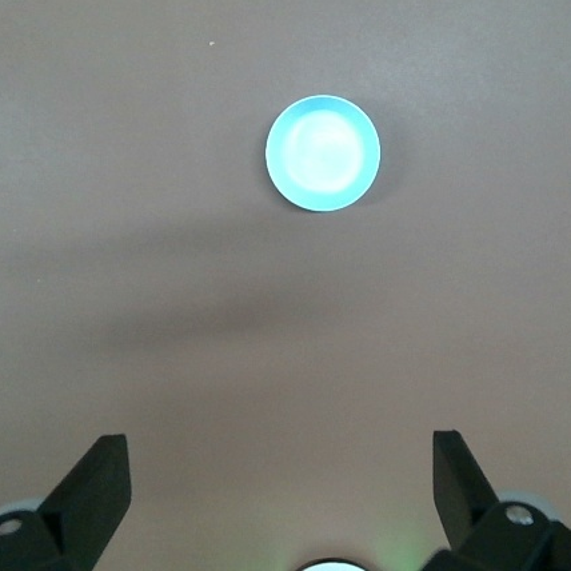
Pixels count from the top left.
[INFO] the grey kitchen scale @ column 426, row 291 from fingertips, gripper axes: Can't see any grey kitchen scale
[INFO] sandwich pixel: Sandwich not found
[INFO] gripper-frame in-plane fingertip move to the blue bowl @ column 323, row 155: 0.9 inches to the right / 4.7 inches up
